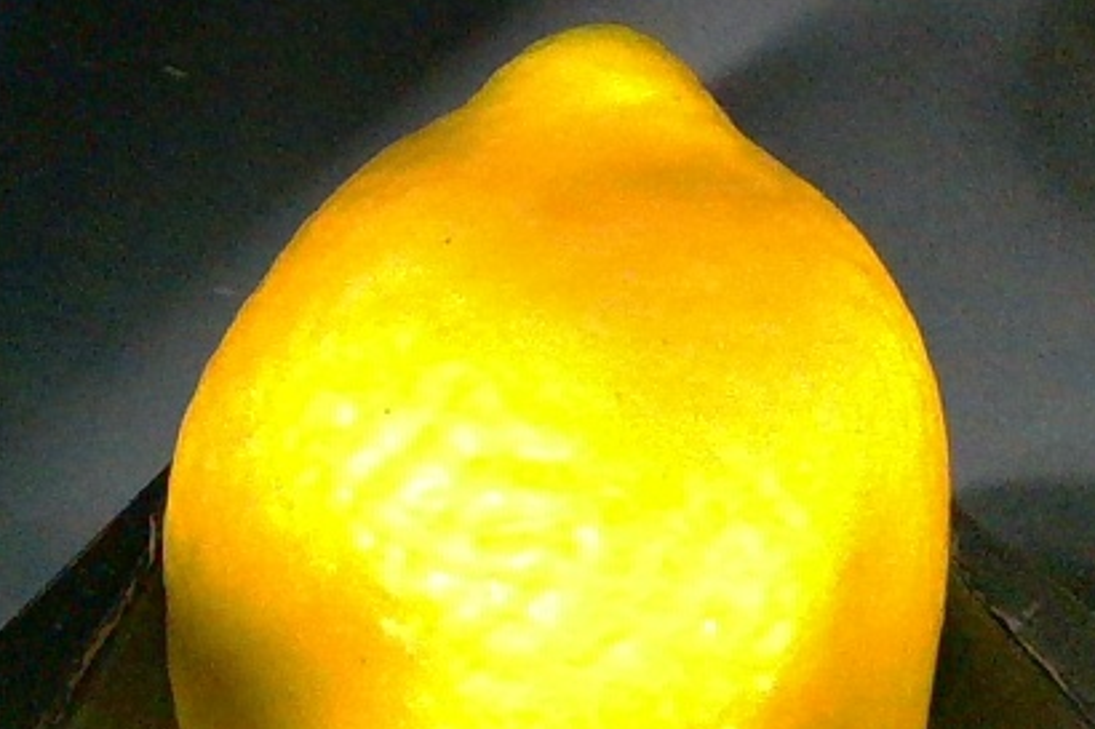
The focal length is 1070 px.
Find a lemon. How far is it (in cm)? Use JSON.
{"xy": [570, 391], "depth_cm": 6.8}
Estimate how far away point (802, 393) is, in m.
0.071
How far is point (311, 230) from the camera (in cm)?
8.4
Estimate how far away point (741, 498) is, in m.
0.068
